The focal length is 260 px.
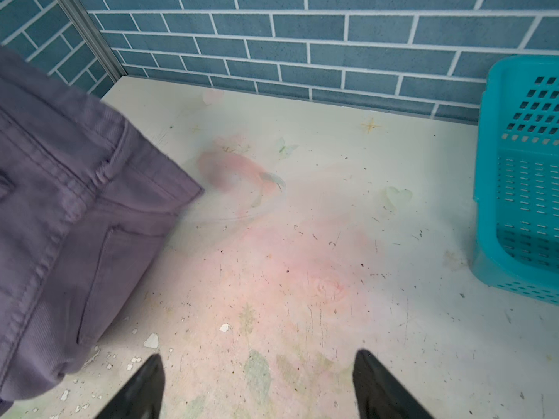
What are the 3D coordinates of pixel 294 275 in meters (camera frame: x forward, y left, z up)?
(0.348, -0.018, -0.083)

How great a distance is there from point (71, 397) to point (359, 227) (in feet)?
1.425

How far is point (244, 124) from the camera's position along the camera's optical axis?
1.681 feet

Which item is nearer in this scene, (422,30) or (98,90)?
(422,30)

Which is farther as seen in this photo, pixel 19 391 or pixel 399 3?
pixel 399 3

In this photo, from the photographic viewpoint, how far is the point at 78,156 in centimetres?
21.7

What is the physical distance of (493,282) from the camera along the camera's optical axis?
297 mm

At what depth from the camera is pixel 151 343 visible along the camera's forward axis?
12.90 inches

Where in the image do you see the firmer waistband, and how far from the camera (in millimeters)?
(151, 162), 293 millimeters

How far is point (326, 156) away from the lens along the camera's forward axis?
441mm

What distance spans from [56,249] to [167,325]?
0.168 metres

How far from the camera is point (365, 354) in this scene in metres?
0.092

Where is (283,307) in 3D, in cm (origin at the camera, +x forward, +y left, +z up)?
(33.0, -0.3, -11.7)

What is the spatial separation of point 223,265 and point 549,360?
0.358 meters

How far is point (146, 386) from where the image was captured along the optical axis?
0.074m

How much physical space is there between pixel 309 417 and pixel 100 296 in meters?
0.264

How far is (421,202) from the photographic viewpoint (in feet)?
1.237

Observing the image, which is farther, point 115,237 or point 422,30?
point 422,30
